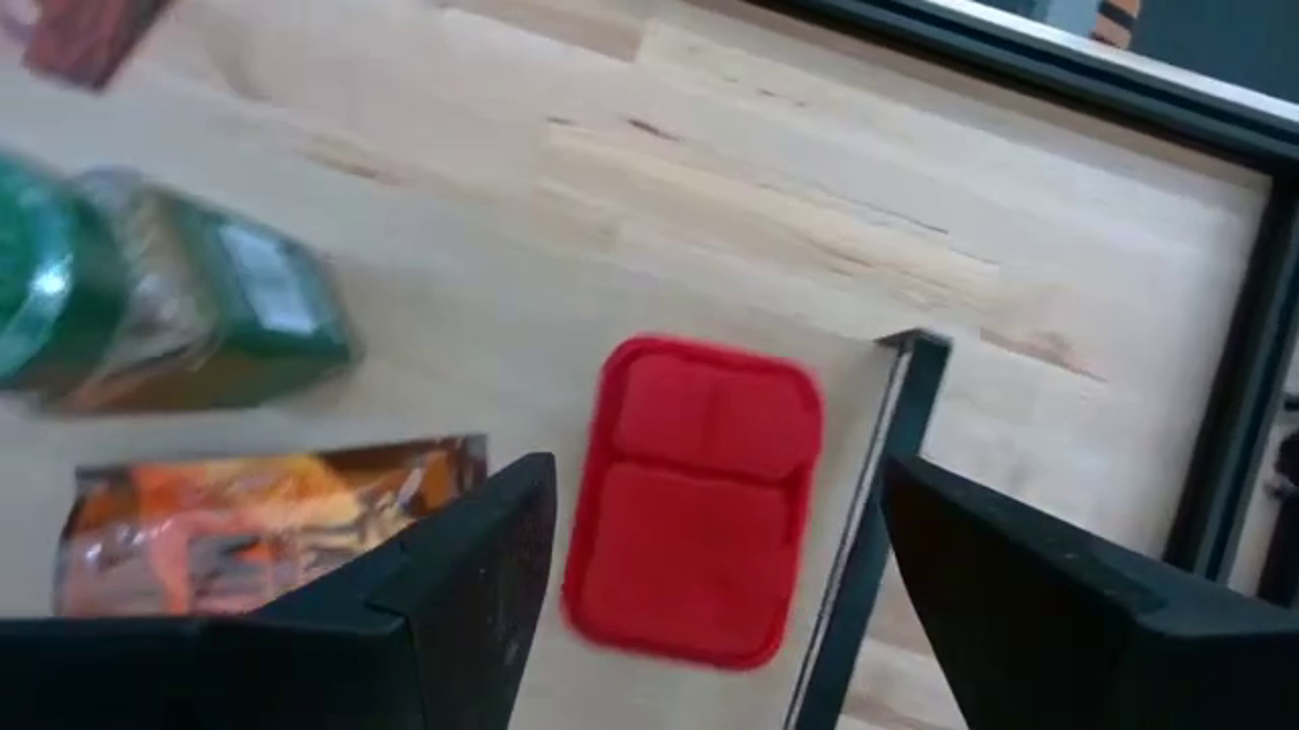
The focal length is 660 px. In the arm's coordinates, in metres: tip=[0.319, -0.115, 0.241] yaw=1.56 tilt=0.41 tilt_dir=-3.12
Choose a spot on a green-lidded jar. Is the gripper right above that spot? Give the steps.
Green-lidded jar: pixel (65, 282)
Spot straight below the gripper: (715, 463)
Offset right in the image ≈ -0.114 m
Offset up in the image ≈ 0.033 m
Image right, in the arm's axes = (cos(yaw), sin(yaw)) = (cos(1.56), sin(1.56)) = (0.011, 1.000)
Image up, in the arm's axes = (-sin(yaw), cos(yaw)) = (-1.000, 0.011)
Move = offset right * image right + offset up * image up = -0.114 * (0.011, 1.000) + 0.033 * (-1.000, 0.011) = (-0.034, -0.114) m
Goal = tip + move = (0.319, -0.115) + (-0.034, -0.114) = (0.285, -0.229) m
Distance to move = sqrt((-0.034)^2 + (-0.114)^2) = 0.119 m
Lined up (within 0.02 m)? 0.119 >= 0.02, so no
